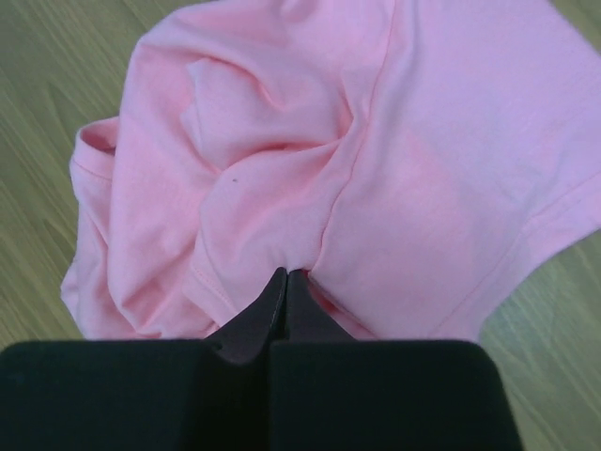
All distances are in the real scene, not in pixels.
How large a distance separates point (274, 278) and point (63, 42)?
240mm

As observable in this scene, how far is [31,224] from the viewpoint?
27.1 centimetres

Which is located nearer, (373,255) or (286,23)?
(373,255)

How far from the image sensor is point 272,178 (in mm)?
176

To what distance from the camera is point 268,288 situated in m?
0.119

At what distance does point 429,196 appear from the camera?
177 mm

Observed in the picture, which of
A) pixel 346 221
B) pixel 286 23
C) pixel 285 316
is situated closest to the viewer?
pixel 285 316

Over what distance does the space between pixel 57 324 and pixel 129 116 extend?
0.572 ft

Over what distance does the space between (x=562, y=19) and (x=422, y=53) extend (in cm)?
6.9

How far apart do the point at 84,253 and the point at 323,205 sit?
0.534ft

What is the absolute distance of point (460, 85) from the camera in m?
0.188

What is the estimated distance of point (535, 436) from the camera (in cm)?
20.9

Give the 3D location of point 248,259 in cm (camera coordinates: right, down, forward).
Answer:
(-2.5, 1.5, 17.2)

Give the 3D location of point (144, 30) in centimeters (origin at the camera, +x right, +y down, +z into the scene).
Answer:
(-10.1, -12.6, 23.5)

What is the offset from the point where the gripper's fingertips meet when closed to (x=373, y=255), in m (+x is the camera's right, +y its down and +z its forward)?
(0.038, -0.007, 0.023)

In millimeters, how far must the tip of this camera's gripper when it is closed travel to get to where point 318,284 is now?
22

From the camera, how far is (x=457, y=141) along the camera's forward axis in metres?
0.184

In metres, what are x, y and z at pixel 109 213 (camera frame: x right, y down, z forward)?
(-0.118, -0.009, 0.225)

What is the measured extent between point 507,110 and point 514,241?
0.219ft

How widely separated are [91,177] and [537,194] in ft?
0.816

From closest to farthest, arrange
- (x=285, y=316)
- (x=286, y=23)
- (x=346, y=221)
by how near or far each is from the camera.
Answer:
(x=285, y=316) < (x=346, y=221) < (x=286, y=23)

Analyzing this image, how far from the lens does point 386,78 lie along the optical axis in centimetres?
18.5

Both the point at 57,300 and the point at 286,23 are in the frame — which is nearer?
the point at 286,23

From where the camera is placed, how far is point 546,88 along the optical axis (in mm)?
185

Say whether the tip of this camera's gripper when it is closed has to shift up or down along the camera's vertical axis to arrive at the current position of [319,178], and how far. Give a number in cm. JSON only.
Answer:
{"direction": "up", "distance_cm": 4.2}

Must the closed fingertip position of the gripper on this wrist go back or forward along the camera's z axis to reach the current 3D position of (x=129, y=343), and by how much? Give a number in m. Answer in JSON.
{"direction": "back", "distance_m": 0.114}

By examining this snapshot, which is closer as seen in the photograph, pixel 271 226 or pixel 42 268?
pixel 271 226
